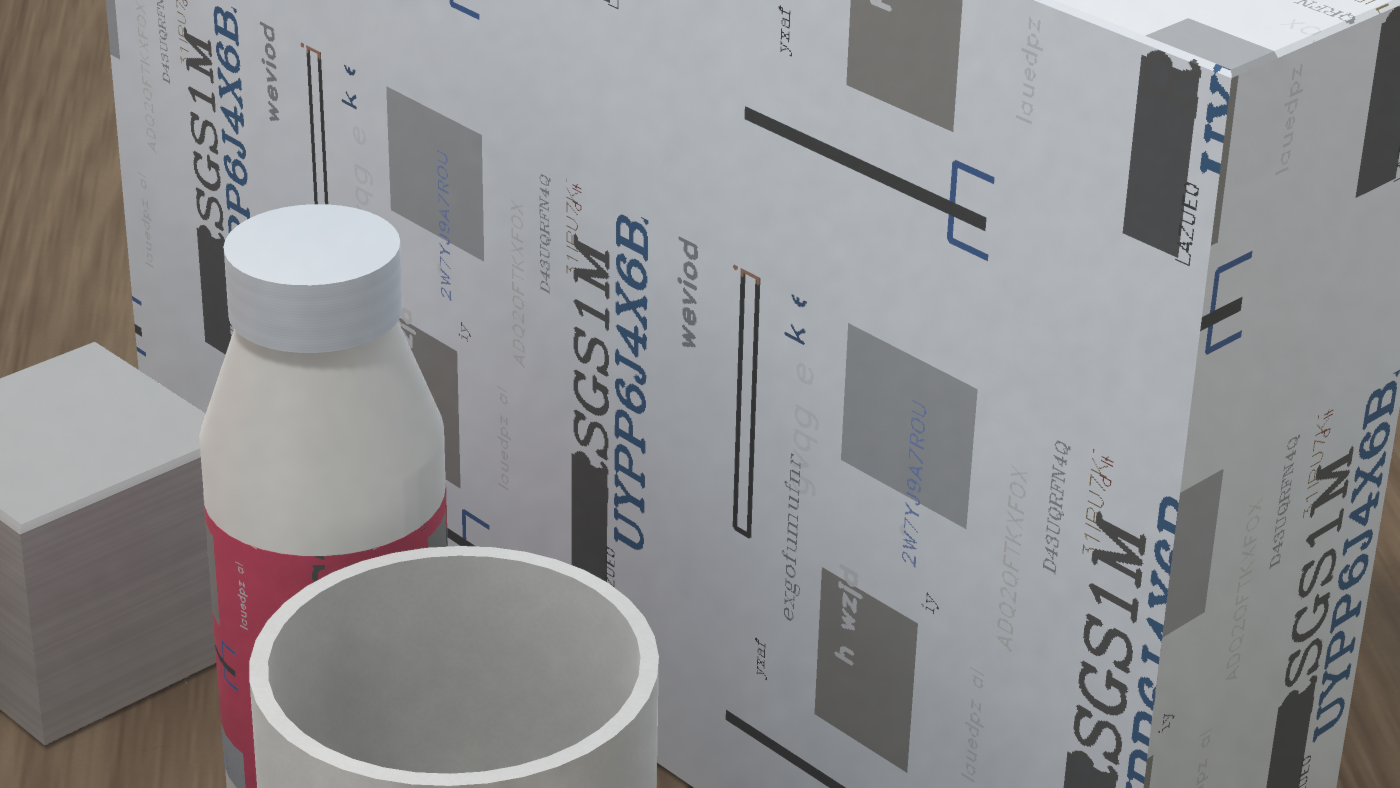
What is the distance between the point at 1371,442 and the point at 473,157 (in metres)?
0.177

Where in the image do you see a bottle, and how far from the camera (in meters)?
(310, 431), 0.495 meters

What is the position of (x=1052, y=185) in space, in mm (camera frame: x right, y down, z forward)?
(53, -32, 438)

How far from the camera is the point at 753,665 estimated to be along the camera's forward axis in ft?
1.763

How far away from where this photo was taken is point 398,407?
0.502 m

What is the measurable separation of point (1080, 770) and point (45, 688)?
8.29 inches

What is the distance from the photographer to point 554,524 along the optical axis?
57.1 centimetres

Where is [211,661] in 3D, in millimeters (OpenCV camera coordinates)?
(-101, 55, 597)

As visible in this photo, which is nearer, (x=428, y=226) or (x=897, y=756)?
(x=897, y=756)

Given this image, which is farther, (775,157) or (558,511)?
(558,511)

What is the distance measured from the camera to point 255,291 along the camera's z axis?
487mm

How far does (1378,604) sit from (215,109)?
271 mm

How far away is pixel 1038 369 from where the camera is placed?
0.454m

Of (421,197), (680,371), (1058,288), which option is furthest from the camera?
(421,197)

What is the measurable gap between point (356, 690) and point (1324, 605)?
0.167 m

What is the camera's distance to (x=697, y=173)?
1.642 ft

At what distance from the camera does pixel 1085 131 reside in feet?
1.410

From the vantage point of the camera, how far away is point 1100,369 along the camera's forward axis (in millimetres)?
444
